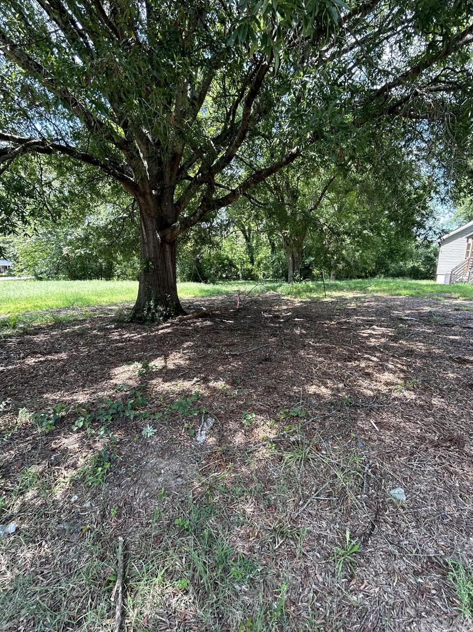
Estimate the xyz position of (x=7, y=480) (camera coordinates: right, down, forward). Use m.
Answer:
(-1.35, 0.97, 1.69)

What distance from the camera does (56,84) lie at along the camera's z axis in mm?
2557

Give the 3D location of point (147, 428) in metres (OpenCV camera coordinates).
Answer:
(-0.64, 0.81, 2.05)

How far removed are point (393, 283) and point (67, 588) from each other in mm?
16681

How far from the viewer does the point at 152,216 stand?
17.2 ft

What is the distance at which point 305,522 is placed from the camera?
1.45 meters

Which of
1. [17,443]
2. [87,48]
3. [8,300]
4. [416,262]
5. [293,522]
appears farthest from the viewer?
[416,262]

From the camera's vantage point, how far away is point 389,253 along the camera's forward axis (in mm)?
24369

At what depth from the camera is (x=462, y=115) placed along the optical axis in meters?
3.02

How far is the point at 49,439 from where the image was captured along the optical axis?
200cm

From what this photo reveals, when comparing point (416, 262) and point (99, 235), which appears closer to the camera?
point (99, 235)

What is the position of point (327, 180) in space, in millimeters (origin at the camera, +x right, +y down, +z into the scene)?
(2991, -4433, 9100)

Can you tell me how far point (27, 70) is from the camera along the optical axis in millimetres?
2745

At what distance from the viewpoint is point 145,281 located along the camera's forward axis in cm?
546

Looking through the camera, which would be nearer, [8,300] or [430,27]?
[430,27]

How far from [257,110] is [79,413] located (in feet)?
14.1

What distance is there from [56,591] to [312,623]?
3.53 ft

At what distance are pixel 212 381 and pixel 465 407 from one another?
219cm

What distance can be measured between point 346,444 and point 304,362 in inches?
54.0

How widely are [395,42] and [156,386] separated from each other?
183 inches

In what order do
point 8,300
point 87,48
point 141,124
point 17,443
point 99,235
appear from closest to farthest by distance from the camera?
point 17,443
point 87,48
point 141,124
point 99,235
point 8,300

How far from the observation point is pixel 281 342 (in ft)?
13.2

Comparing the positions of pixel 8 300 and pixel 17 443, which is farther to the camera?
pixel 8 300
